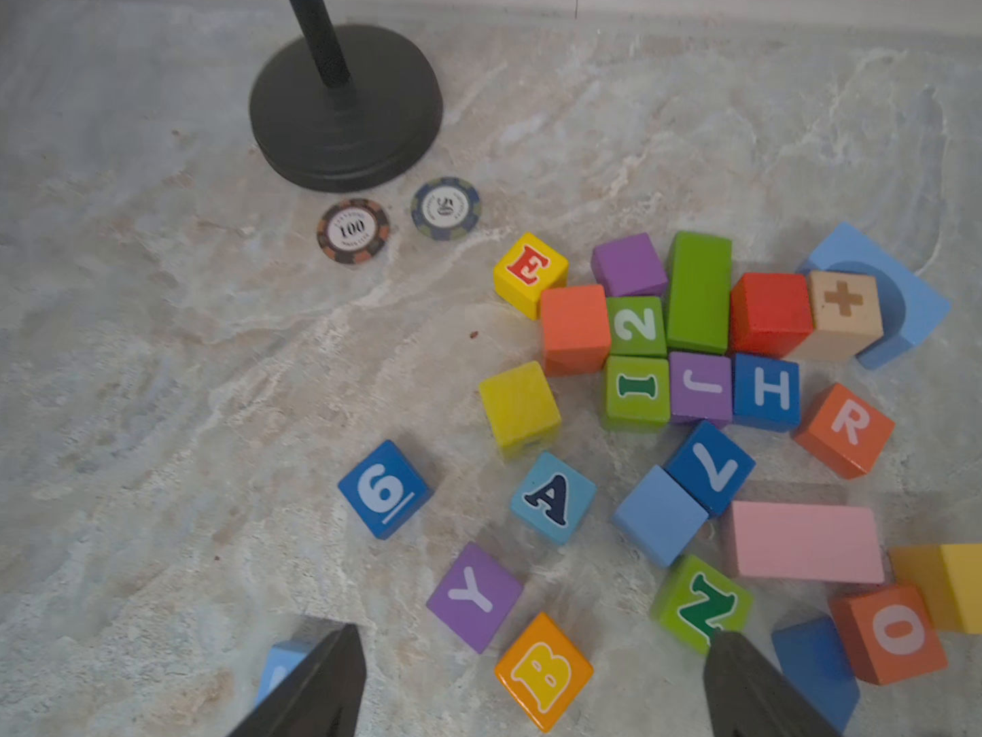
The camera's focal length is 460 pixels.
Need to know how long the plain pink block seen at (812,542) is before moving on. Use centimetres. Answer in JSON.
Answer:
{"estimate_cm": 6.6}
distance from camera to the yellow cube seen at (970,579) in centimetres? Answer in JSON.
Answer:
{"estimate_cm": 17.8}
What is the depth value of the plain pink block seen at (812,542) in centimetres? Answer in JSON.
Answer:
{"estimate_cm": 19.6}
